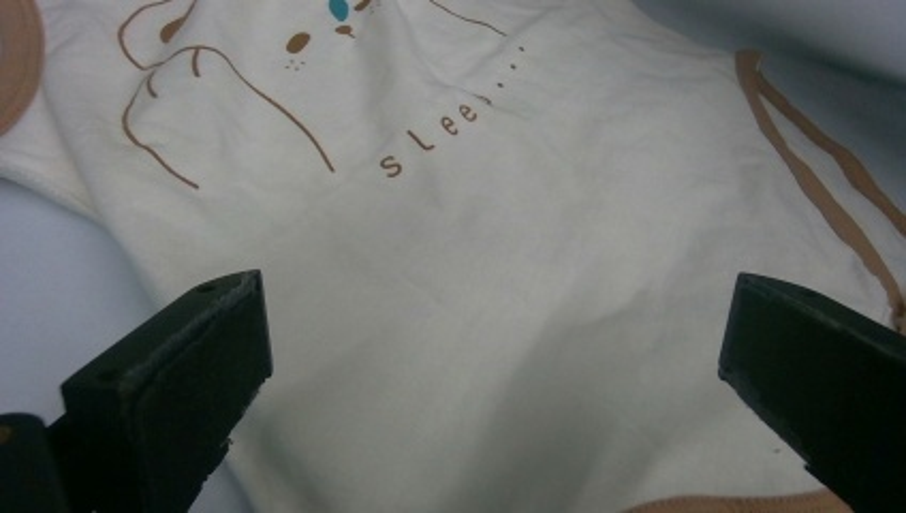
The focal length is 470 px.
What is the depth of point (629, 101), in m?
0.21
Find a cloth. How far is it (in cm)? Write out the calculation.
Pixel: (488, 174)
Endpoints: (131, 256), (855, 256)
Size in the image = 855 - 131 = 724 px
Real size ≈ 26.4 cm
Distance = focal length · real size / size in the image = 470 · 26.4 / 724 = 17.1 cm
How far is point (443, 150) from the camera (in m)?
0.18
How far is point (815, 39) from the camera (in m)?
0.27
